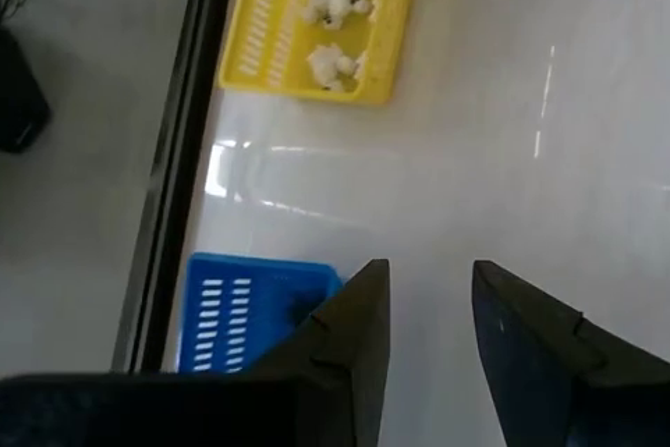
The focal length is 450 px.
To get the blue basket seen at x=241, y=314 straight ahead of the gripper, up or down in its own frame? down
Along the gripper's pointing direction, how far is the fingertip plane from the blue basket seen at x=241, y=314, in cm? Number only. 18.2
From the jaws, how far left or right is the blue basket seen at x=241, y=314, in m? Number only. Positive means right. -0.119
